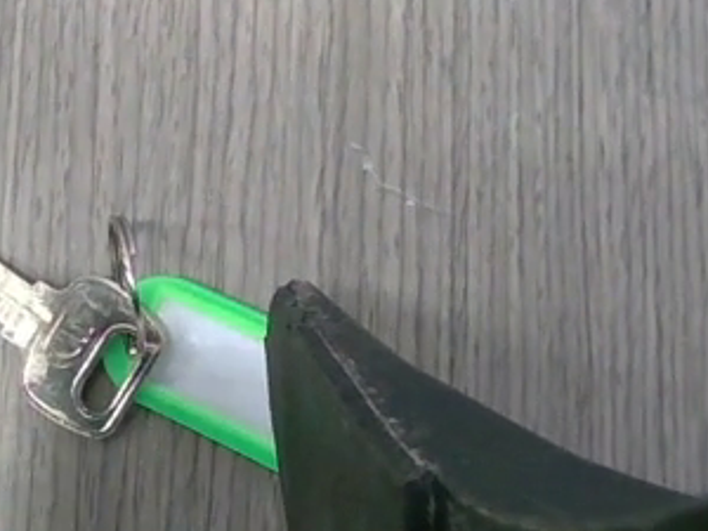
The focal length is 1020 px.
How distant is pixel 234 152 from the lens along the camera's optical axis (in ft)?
0.56

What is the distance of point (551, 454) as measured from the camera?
0.296 feet

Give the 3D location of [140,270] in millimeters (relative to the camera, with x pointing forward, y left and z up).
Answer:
(169, 36, -1)

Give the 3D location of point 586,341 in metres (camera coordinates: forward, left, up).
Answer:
(0.169, -0.034, -0.011)

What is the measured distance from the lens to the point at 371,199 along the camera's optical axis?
0.561 ft

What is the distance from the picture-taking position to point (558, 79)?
173mm

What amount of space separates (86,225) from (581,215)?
0.08 meters

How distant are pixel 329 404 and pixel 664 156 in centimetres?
9.0

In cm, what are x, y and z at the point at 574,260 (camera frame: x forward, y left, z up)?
(17.0, -3.3, 0.1)

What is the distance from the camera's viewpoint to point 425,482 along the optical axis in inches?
3.13

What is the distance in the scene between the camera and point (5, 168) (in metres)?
0.17

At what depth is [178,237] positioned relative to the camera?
0.17m

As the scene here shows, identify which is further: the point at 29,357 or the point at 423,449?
the point at 29,357

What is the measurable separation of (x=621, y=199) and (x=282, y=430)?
0.07m

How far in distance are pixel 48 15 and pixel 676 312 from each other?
0.11 meters

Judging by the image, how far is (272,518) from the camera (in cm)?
16.6

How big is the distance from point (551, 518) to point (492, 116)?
0.11m

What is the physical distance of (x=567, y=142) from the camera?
172mm

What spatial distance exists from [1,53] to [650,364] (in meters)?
0.12
